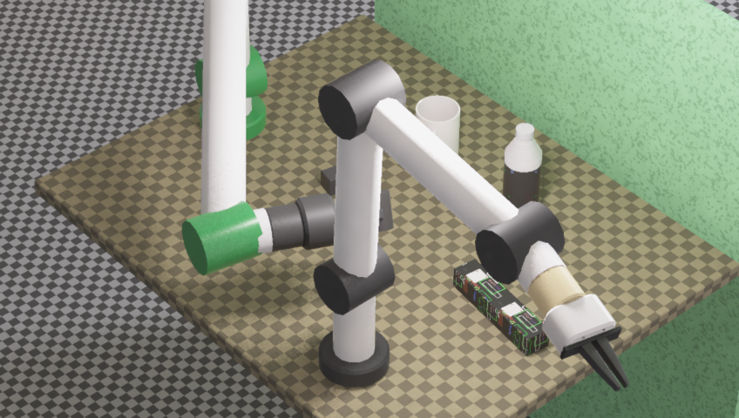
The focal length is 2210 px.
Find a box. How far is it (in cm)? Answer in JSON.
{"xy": [500, 307], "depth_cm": 350.3}
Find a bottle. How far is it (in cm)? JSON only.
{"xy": [522, 167], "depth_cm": 365.9}
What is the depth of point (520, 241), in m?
2.999
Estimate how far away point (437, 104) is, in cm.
383.3
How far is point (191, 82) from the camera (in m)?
5.259
